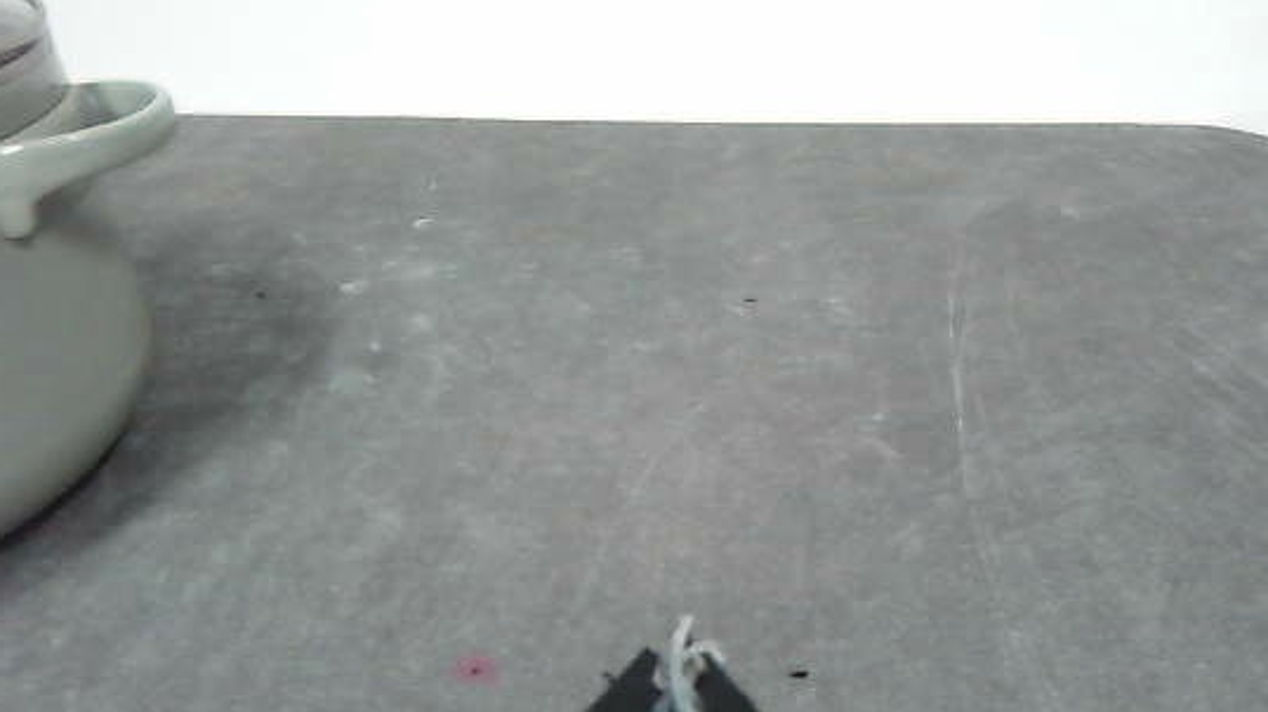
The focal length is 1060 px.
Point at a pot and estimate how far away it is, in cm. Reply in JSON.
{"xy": [34, 328], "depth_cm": 30.2}
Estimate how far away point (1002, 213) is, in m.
0.58
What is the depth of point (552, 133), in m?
0.69
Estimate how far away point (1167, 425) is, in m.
0.40
